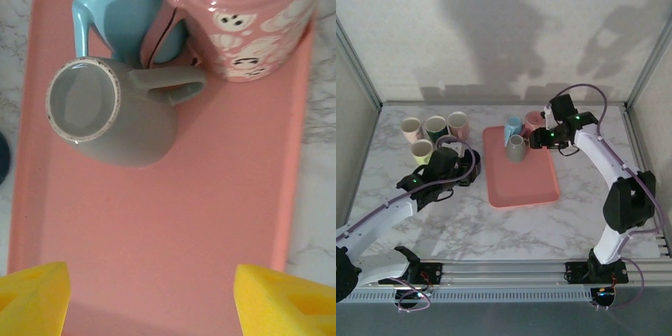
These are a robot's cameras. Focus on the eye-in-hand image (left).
Robot, how far are your fingertips from the grey mug seen at (112, 116)? Use centimeters. Just the number.
10
gripper has to go right for the pink ghost-print mug seen at (248, 36)?
Yes.
alignment move for the light blue mug seen at (123, 29)? Use centimeters.
2 to the left, 8 up
Along the approach direction, how far must the gripper still advance to reach the pink ghost-print mug seen at (248, 36)? Use centimeters. Just the number.
10
